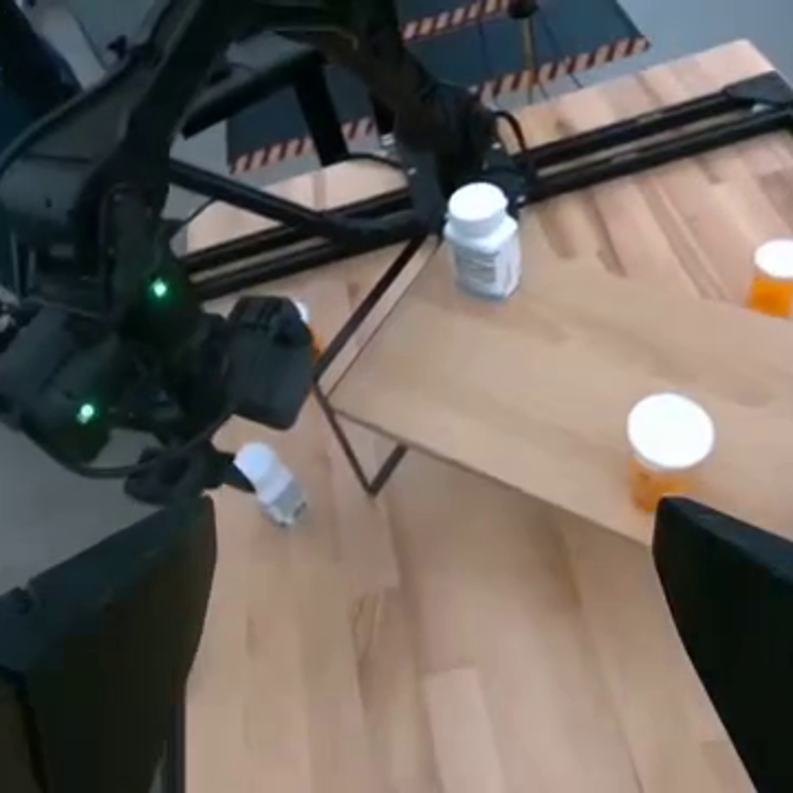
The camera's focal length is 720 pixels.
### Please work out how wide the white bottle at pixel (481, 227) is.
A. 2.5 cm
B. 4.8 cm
B

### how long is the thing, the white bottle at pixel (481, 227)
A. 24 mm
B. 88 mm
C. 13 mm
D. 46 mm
B

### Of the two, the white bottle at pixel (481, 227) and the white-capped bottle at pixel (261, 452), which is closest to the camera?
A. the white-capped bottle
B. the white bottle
B

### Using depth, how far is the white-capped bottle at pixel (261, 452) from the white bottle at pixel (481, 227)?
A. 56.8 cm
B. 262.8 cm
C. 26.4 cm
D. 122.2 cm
C

